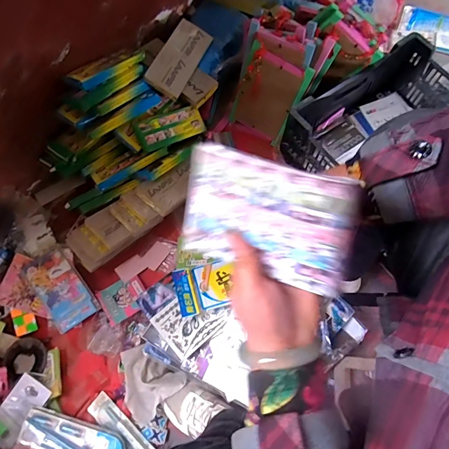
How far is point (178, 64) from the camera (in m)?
0.796
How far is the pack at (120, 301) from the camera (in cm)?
74.6
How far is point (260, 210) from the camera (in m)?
0.265
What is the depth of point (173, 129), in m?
0.786
